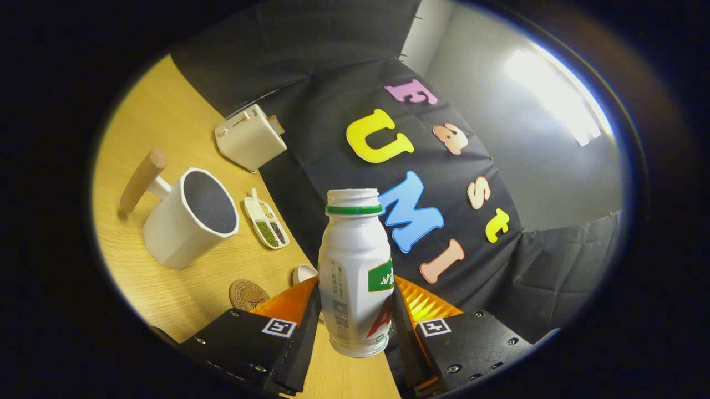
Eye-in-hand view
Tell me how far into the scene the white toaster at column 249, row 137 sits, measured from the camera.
From the lens, the white toaster at column 249, row 137 is about 36.7 centimeters away.
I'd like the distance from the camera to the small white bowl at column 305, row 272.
Seen from the camera, the small white bowl at column 305, row 272 lies at a depth of 38.1 centimeters.
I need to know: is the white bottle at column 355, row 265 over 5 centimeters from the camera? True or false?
true
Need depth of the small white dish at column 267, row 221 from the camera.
In this image, the depth of the small white dish at column 267, row 221 is roughly 39.9 centimeters.
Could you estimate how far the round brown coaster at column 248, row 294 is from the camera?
From the viewpoint of this photo, the round brown coaster at column 248, row 294 is 18.6 centimeters away.
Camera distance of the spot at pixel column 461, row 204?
Looking through the camera, the spot at pixel column 461, row 204 is about 74.9 centimeters away.
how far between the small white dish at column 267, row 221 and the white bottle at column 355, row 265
The estimated distance from the white bottle at column 355, row 265 to the small white dish at column 267, row 221 is 37.2 centimeters.
